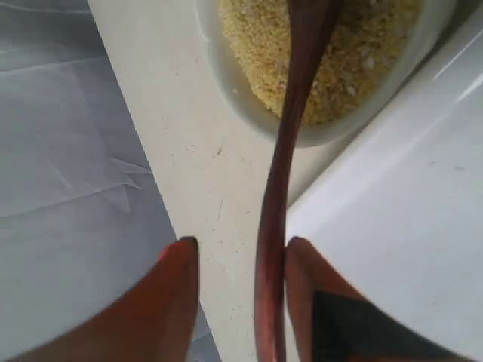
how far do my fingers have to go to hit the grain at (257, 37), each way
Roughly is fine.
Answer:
0 inches to the right; 3 inches up; 3 inches forward
